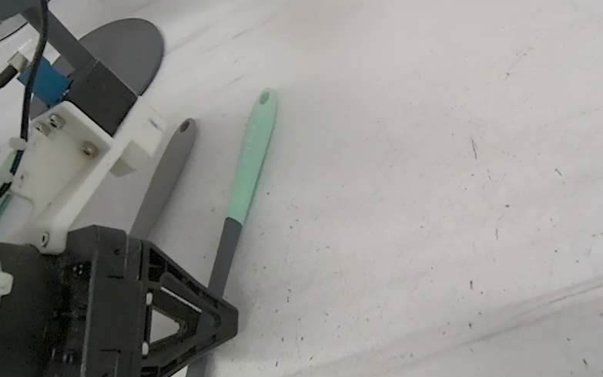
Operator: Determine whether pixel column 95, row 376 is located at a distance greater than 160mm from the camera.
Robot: Yes.
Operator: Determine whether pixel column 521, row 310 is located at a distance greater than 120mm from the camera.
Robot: Yes.
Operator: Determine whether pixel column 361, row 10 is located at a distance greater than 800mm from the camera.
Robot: No.
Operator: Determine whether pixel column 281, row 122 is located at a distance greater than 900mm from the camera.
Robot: No.
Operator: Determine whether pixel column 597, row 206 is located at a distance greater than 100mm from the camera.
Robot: Yes.
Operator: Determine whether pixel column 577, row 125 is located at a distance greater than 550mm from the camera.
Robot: No.
